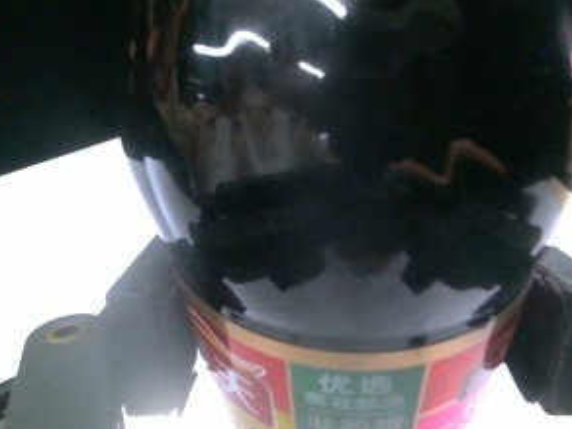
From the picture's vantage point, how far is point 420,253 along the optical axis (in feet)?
0.14

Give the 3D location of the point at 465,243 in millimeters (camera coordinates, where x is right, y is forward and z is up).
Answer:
(19, 44, -3)

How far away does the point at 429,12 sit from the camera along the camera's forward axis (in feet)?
0.11

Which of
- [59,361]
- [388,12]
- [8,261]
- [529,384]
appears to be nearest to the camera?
[388,12]

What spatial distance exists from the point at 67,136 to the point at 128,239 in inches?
9.17

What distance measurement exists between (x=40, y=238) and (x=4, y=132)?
0.18 m

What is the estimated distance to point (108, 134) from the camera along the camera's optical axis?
0.49 m

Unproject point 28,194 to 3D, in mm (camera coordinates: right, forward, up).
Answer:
(-214, 361, 16)

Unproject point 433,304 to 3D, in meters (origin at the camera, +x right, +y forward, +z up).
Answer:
(0.017, 0.049, -0.010)

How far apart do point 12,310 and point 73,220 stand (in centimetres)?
9.2

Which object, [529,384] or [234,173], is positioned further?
[529,384]

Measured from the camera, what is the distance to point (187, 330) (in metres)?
0.08

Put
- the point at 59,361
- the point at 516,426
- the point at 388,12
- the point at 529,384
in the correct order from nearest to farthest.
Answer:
the point at 388,12, the point at 59,361, the point at 529,384, the point at 516,426

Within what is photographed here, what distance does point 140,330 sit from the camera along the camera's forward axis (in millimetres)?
66

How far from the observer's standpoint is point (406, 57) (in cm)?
3.5

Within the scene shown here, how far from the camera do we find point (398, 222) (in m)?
0.04

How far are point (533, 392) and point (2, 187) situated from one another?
420 millimetres

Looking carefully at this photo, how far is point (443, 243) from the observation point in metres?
0.04

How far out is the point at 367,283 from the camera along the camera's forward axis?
1.81 inches

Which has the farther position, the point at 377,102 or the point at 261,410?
the point at 261,410

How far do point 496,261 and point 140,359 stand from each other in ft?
0.18

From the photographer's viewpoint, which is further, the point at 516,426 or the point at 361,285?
the point at 516,426

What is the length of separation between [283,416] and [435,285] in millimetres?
32
